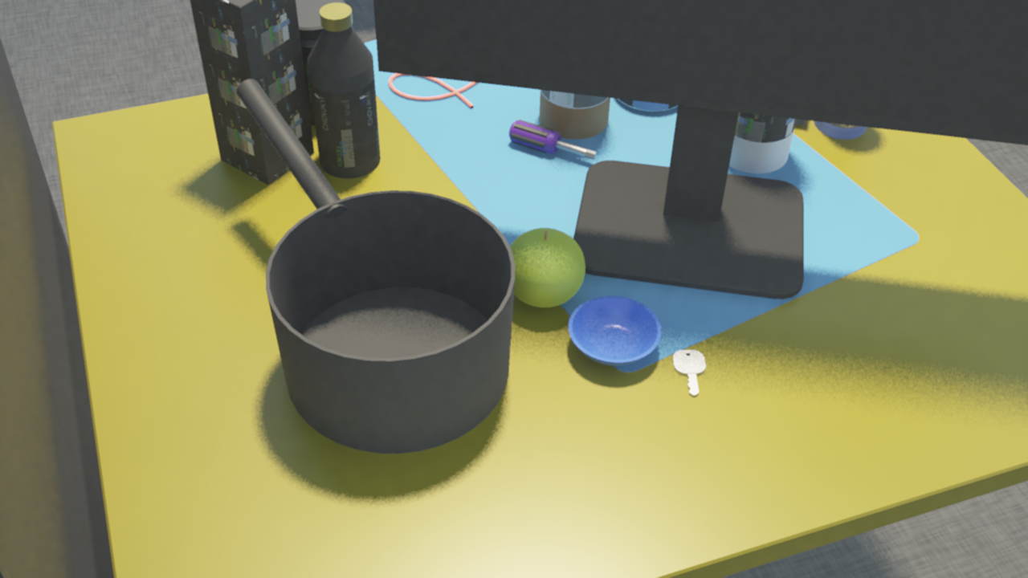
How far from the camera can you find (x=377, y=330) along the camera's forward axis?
106.6cm

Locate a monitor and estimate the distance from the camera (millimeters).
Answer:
(714, 81), 1050 millimeters

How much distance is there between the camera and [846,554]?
177.5cm

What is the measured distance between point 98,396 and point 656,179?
57.4 cm

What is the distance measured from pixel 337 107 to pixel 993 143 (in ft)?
5.887

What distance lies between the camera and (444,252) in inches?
41.99

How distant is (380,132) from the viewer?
1282 millimetres

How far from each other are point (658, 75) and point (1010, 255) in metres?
0.401

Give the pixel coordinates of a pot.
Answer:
(386, 307)

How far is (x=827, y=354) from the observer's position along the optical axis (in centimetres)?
106.0

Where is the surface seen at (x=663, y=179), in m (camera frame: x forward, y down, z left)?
(1.216, -0.112, -0.152)

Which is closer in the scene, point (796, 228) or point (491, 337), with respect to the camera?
point (491, 337)

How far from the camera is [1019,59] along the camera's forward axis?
3.234 ft

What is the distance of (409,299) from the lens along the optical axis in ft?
3.593

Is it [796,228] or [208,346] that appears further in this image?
[796,228]

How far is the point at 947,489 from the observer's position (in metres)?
0.958

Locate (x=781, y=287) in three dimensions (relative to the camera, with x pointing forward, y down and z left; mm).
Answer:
(1105, -1, -248)

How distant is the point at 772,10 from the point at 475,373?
389 mm

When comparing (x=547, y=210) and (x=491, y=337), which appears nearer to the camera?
(x=491, y=337)
